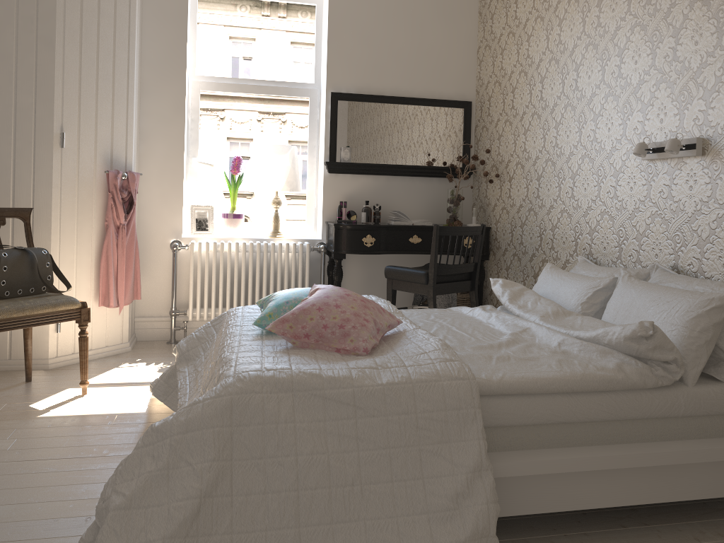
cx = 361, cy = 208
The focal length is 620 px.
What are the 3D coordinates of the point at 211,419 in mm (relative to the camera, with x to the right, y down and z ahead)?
(-381, 533, 1575)

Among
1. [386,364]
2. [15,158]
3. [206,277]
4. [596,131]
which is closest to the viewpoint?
[386,364]

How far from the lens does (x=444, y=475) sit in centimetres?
162

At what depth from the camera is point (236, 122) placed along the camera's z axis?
14.8 feet

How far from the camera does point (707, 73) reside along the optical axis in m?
2.41

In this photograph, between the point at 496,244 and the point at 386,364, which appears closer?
the point at 386,364

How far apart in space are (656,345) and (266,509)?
4.11ft

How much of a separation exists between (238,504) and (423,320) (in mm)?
1293

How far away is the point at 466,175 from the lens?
4.27m

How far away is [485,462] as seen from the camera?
164cm

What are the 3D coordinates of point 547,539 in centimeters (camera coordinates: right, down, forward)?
(55, 98, 184)

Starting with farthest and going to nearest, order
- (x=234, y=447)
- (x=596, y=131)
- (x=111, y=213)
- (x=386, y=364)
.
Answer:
(x=111, y=213)
(x=596, y=131)
(x=386, y=364)
(x=234, y=447)

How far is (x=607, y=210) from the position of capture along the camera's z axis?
9.87 feet

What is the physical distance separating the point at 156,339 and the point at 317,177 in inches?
62.8

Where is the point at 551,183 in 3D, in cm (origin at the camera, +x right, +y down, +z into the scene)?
(107, -14, 354)

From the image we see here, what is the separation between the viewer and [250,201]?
4549mm

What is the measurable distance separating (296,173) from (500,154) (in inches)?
55.2

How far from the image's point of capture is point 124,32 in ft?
12.4

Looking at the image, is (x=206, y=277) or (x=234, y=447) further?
(x=206, y=277)

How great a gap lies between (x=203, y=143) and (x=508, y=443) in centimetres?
330

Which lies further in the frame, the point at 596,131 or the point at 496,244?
the point at 496,244

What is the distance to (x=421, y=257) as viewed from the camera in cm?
457

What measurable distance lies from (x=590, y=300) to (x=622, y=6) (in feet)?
4.60
